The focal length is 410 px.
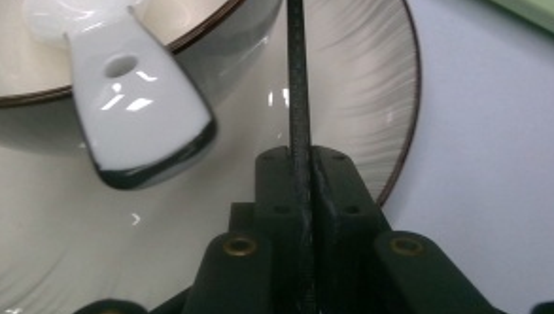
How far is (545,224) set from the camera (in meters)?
0.14

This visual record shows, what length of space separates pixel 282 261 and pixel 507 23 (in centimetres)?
15.4

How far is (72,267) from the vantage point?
12.6cm

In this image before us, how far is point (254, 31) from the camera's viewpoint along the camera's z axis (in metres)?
0.10

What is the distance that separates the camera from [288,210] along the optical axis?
80mm

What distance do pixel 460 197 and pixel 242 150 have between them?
0.251 feet

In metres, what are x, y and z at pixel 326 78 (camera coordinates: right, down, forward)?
(0.018, -0.029, 0.151)

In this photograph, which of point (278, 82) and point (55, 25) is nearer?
point (55, 25)

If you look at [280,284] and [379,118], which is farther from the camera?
[379,118]

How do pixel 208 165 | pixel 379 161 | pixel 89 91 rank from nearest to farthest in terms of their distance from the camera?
pixel 89 91
pixel 379 161
pixel 208 165

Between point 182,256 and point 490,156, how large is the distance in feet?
0.37

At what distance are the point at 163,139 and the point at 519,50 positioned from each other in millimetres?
165

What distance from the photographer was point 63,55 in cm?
13.3

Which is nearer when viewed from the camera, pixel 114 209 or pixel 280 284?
pixel 280 284

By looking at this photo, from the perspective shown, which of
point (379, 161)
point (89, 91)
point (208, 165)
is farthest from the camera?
point (208, 165)

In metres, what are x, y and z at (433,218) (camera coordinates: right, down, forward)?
(0.053, 0.021, 0.140)

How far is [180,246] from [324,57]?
0.09 m

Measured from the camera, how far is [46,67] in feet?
0.43

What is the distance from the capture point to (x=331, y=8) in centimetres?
15.7

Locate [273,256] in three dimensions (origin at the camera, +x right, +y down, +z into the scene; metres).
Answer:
(-0.001, 0.017, 0.071)

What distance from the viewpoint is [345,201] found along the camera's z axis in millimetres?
81

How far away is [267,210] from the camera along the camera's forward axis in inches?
3.11

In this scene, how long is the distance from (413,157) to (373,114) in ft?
0.09
